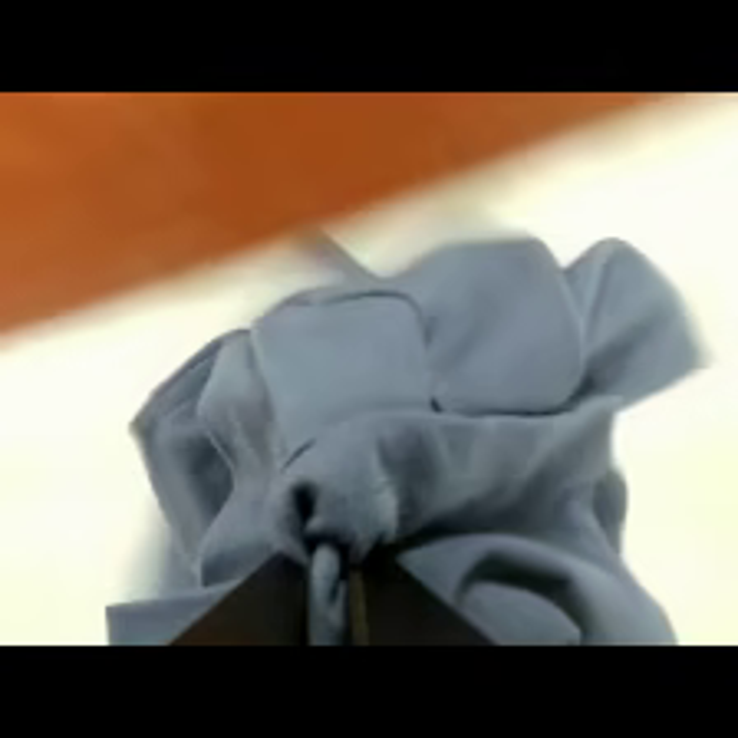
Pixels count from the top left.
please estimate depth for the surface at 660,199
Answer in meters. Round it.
0.39 m

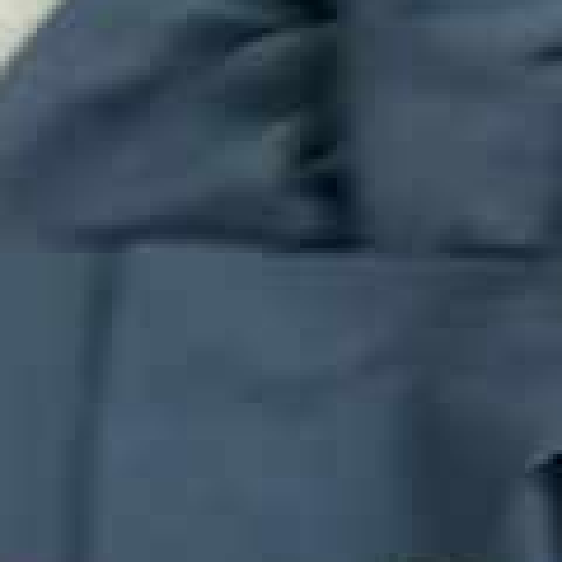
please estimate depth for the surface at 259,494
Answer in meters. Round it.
0.32 m

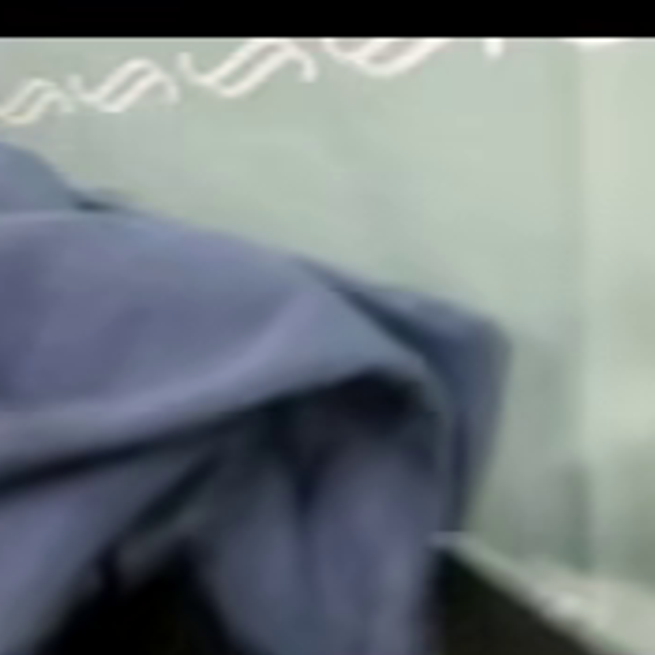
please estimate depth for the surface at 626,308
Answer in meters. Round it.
0.13 m

